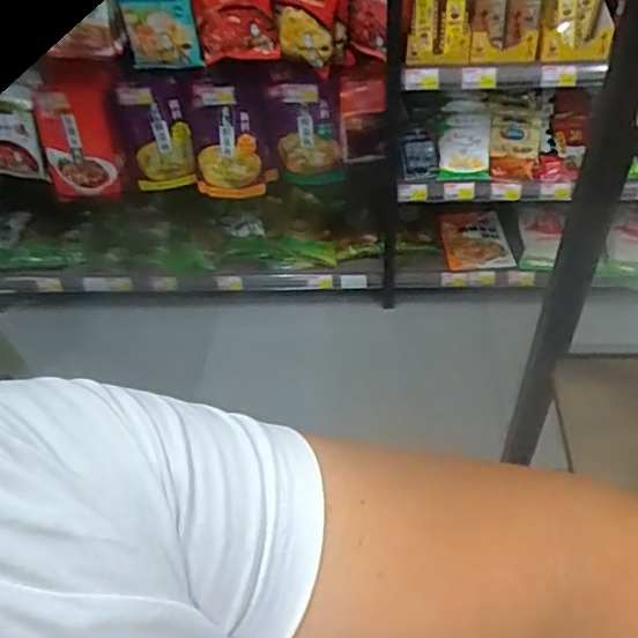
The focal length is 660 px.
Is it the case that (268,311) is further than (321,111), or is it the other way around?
(268,311)

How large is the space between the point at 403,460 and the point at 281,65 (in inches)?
46.37

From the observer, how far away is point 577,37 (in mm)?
1530

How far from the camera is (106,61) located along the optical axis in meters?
1.266

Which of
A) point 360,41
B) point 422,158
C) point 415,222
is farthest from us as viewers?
point 415,222

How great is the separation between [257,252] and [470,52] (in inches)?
28.92

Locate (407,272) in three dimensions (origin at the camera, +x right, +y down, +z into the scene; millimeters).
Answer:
(247, -131, 1834)

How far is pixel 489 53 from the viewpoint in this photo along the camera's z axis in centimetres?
144.9

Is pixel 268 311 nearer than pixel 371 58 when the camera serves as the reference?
No

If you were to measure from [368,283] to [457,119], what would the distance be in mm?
489

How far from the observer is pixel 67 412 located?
0.204 m

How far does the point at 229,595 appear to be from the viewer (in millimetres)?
198

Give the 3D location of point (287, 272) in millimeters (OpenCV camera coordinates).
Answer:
(-86, -127, 1778)

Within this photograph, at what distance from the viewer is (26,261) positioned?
1770mm

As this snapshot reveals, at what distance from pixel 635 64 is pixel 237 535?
0.466 meters

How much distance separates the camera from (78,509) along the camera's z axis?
7.05 inches

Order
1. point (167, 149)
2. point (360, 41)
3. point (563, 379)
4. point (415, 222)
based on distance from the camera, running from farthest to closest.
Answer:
point (415, 222)
point (167, 149)
point (360, 41)
point (563, 379)

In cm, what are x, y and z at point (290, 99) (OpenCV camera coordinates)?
(-5.9, -45.9, 137.7)

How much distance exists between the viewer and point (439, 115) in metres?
1.620

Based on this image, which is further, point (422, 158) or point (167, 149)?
point (422, 158)

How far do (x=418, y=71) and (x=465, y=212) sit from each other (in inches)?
27.16

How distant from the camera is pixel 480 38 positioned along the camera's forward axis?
141.8cm

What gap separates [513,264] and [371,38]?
824mm
